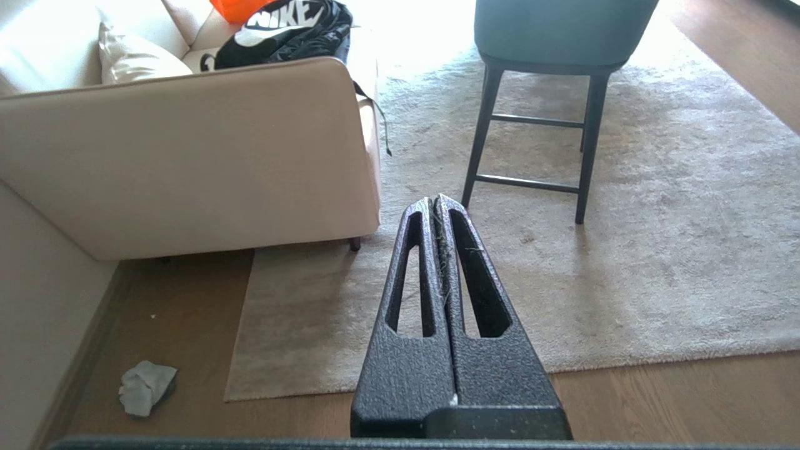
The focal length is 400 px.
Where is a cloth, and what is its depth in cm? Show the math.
Position in the image: (145, 385)
Endpoints: (123, 375), (162, 396)
Size in the image = sqrt((162 - 123)**2 + (396 - 375)**2) = 44 px
Physical size ~ 11.8 cm
Depth = focal length * physical size / size in the image = 400 * 11.8 / 44 = 107.3 cm
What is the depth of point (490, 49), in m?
0.968
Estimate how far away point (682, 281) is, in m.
1.133
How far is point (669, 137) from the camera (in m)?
1.510
